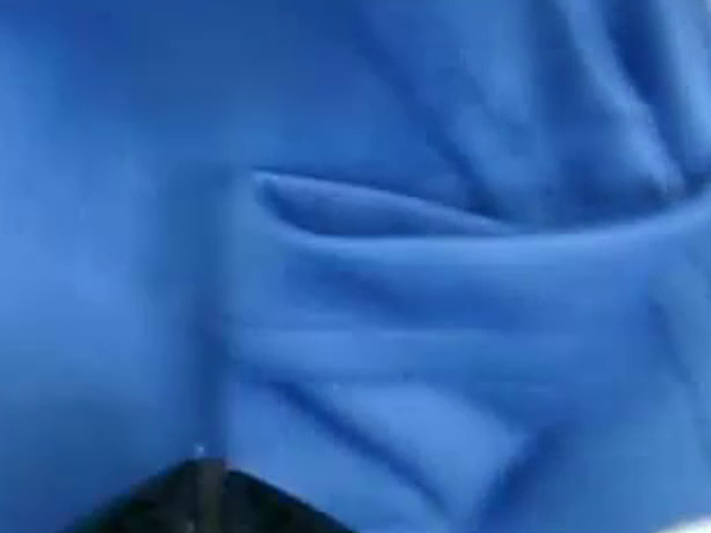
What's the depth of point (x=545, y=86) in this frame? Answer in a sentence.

The distance between the lens and point (x=545, y=86) is 12.0 centimeters.

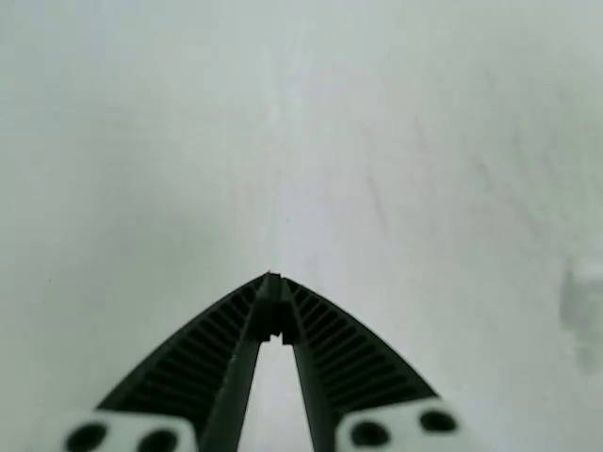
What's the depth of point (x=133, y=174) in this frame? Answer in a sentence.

The distance between the lens and point (x=133, y=174) is 26.3 centimeters.

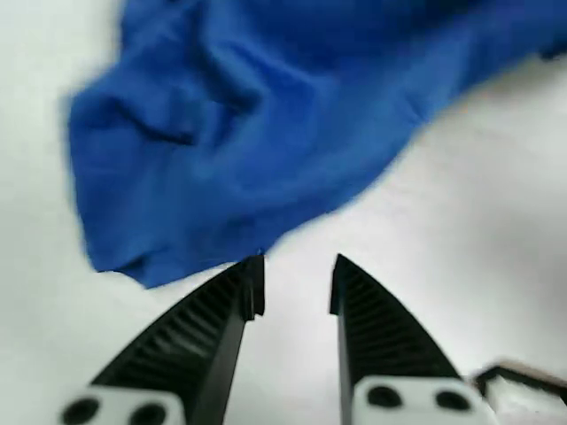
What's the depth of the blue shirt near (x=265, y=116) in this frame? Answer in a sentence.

The distance between the lens and the blue shirt near (x=265, y=116) is 19.1 centimeters.

